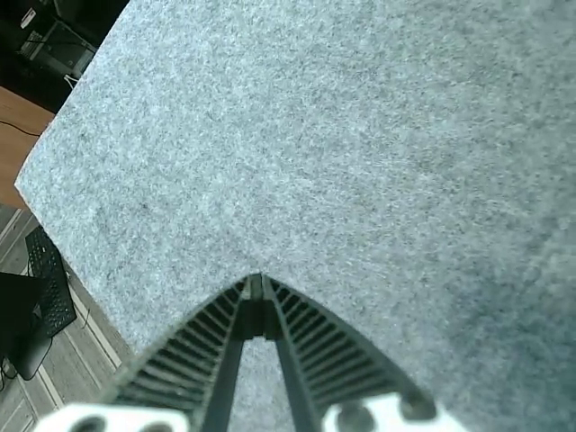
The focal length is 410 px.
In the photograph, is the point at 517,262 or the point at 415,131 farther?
the point at 415,131

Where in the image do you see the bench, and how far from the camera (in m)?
(360, 136), 0.235 m

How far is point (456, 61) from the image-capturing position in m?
0.22

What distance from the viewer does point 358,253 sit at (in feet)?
0.72

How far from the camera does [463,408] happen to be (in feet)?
0.59

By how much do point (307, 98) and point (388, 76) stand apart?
0.167ft

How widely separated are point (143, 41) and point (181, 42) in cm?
4.5

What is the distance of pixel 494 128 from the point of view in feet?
0.67

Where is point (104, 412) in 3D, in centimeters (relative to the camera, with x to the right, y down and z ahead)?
(-3.2, 3.5, 7.2)

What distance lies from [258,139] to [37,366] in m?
1.49

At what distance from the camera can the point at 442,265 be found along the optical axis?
7.84 inches

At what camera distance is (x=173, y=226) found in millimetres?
279

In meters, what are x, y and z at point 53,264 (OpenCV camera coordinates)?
(-0.838, 0.171, 1.472)

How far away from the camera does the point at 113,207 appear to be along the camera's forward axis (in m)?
0.31

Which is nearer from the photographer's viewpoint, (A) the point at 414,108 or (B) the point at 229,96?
(A) the point at 414,108

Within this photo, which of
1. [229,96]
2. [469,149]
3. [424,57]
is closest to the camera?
[469,149]

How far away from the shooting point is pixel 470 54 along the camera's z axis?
21.9 centimetres

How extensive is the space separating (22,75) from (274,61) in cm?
147.7
